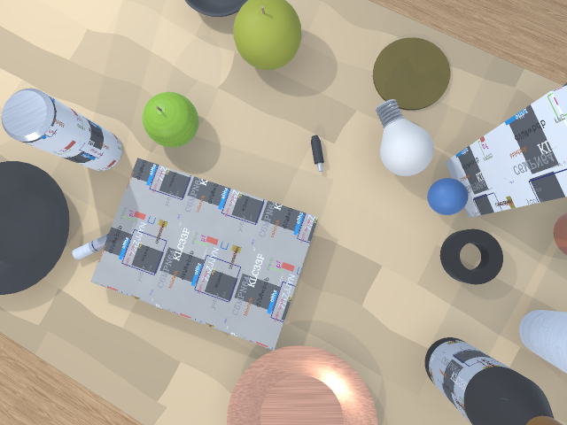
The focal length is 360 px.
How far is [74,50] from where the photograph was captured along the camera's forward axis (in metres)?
0.493

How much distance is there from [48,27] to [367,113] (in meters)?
0.456

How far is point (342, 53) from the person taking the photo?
1.521 ft

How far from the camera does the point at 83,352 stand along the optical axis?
446mm

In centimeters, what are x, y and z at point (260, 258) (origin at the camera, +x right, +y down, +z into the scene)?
(-2.6, 5.3, 41.3)

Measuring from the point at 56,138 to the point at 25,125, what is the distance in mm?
27

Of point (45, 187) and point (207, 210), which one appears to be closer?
point (207, 210)

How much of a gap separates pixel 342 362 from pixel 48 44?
569 mm

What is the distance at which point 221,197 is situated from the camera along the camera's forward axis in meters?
0.425

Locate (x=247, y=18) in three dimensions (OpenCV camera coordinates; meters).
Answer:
(-0.040, -0.217, 0.400)

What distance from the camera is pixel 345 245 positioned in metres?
0.436

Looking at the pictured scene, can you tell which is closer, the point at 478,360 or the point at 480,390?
the point at 480,390

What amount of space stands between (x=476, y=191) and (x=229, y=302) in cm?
29.9

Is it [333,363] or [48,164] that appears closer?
[333,363]

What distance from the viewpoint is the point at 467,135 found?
0.440 metres

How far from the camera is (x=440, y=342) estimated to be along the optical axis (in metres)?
0.408

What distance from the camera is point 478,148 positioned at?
355 mm
